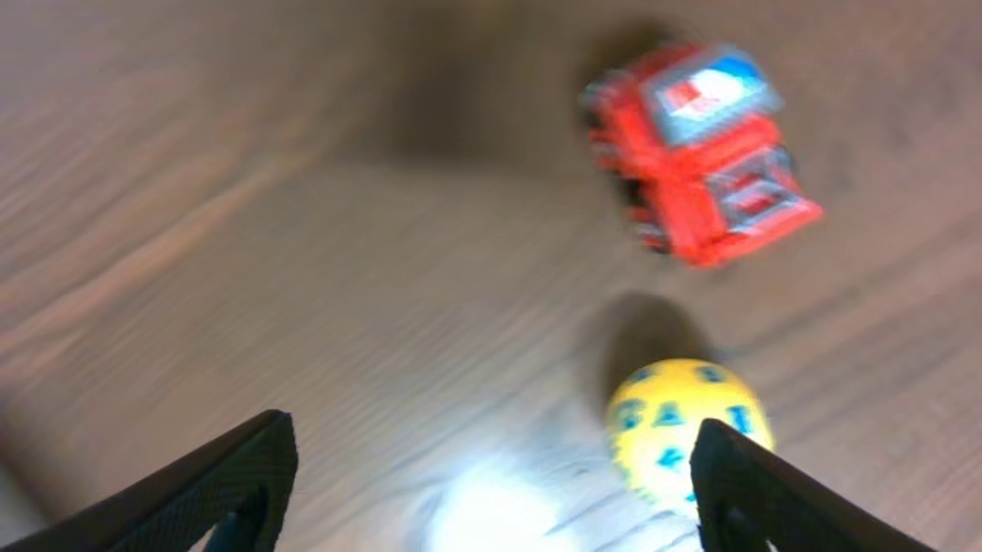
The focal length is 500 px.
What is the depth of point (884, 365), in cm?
24.5
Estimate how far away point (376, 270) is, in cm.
26.1
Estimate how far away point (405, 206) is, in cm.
26.1
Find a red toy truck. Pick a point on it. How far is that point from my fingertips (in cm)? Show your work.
Where the fingertips would meet: pixel (485, 456), depth: about 9.5 cm
Red toy truck: pixel (706, 154), depth: about 19.3 cm
Ahead = object depth - fingertip depth = 19.3 - 9.5 = 9.8 cm
Right of the fingertips: about 8.6 cm
Down from the fingertips: about -8.1 cm
Straight-line distance = sqrt(ahead^2 + right^2 + down^2) = sqrt(9.8^2 + 8.6^2 + (-8.1)^2) = 15.3 cm
